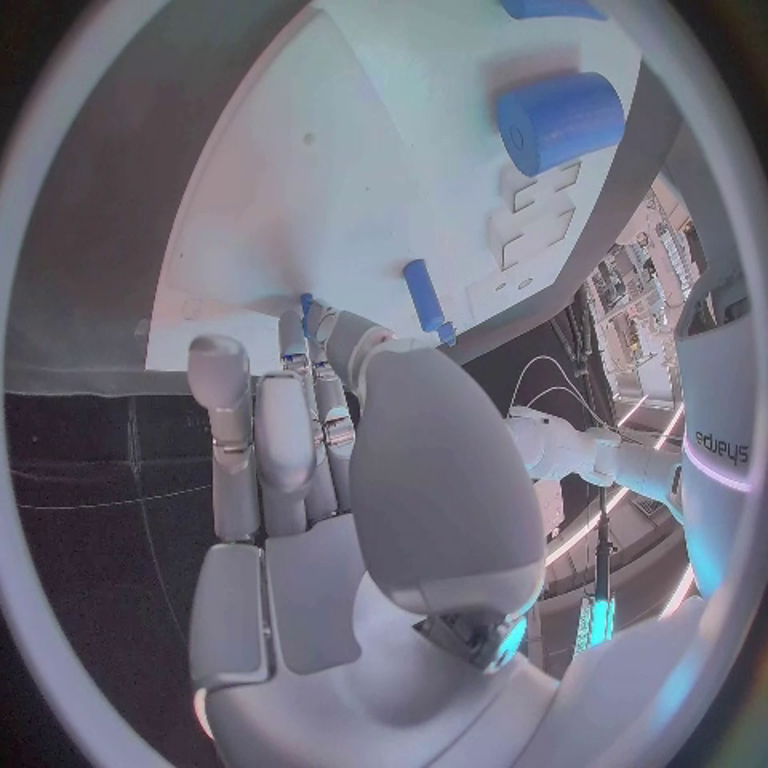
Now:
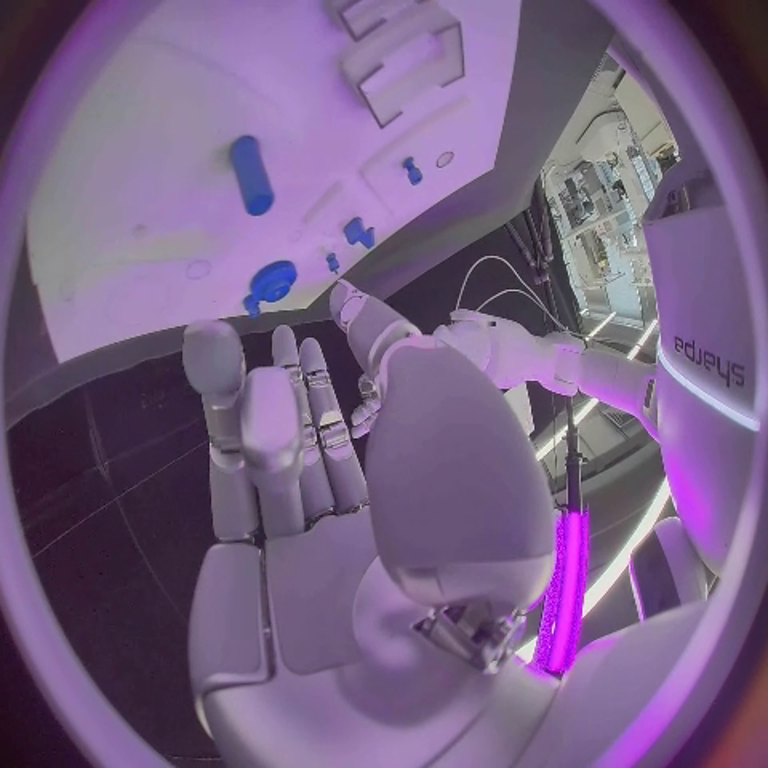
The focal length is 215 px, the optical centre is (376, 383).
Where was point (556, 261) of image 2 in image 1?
[593, 354]
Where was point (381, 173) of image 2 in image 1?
[480, 291]
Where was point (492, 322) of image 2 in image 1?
[545, 419]
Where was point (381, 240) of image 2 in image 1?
[457, 335]
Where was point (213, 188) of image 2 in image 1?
[370, 279]
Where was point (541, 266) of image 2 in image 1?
[581, 360]
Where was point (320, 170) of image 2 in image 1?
[443, 285]
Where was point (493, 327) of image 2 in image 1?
[546, 424]
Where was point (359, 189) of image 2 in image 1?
[460, 301]
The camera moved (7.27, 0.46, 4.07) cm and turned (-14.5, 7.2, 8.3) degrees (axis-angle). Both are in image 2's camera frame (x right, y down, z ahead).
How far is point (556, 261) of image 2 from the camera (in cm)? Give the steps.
Match in image 1: (593, 354)
Lens distortion: too large to triangulate
Estimated depth ≈ 104.9 cm
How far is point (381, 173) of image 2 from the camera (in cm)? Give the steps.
Match in image 1: (480, 291)
Lens distortion: too large to triangulate
Estimated depth ≈ 17.1 cm
